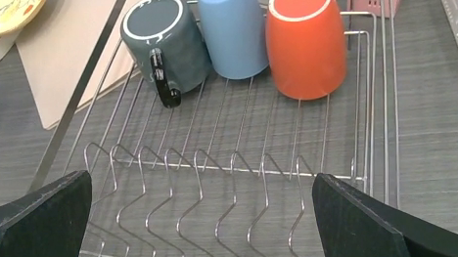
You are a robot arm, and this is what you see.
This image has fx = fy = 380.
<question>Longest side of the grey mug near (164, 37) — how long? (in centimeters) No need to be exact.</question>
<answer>12 centimeters</answer>
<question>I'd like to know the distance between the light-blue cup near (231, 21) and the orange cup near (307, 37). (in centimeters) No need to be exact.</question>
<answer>9 centimeters</answer>
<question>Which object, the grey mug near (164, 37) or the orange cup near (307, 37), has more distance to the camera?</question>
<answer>the grey mug</answer>
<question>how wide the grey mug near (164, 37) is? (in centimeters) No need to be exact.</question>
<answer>8 centimeters</answer>
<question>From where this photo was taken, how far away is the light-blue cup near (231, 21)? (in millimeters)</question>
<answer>400 millimeters</answer>
